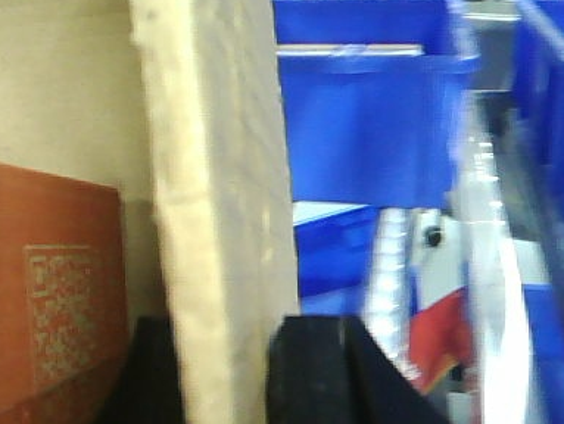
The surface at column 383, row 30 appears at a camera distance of 1017 mm.
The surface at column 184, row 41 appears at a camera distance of 82 mm.
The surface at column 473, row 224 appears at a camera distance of 749 mm.
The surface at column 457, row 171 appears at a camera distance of 810 mm.
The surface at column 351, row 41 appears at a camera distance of 1023 mm.
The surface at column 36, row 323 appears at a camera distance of 165 mm.
